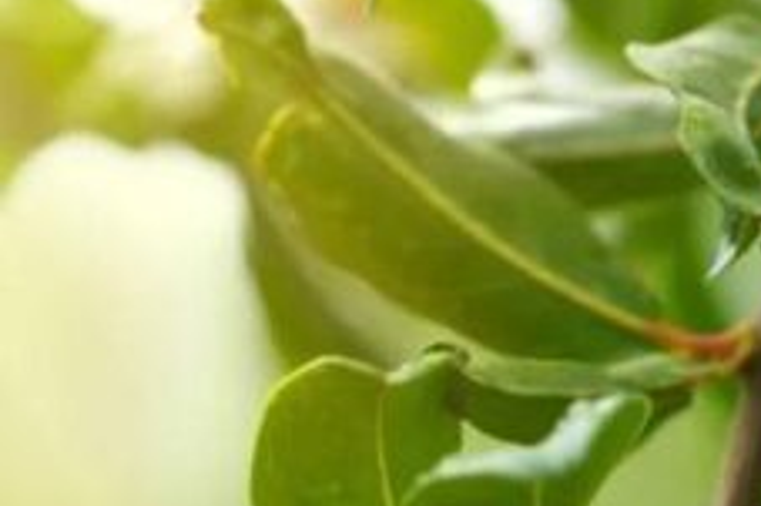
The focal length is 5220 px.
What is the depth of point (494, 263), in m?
0.554
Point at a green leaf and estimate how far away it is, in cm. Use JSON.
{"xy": [424, 202], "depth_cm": 54.9}
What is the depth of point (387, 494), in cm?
48.3
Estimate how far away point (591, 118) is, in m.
0.601
